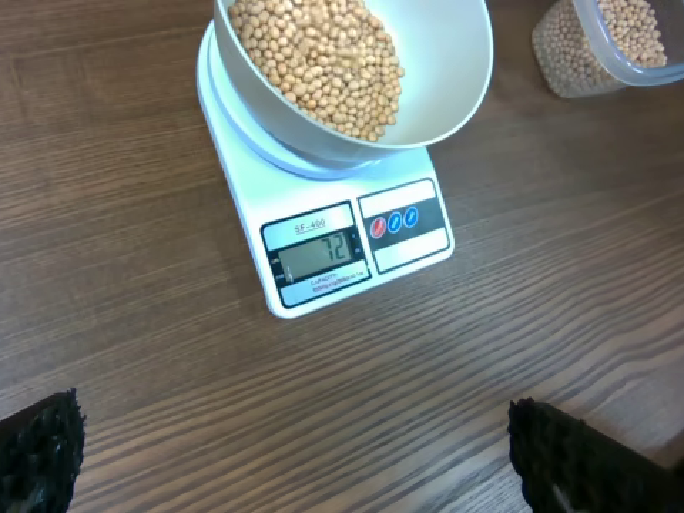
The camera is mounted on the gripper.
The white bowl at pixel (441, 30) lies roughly 288 mm from the fingertips.
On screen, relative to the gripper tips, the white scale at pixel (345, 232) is higher.
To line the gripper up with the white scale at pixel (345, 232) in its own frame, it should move 25 mm right and 49 mm down.
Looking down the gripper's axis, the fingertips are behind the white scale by 214 mm.
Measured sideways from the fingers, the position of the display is 6 mm right.
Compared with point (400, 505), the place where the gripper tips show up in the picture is higher.
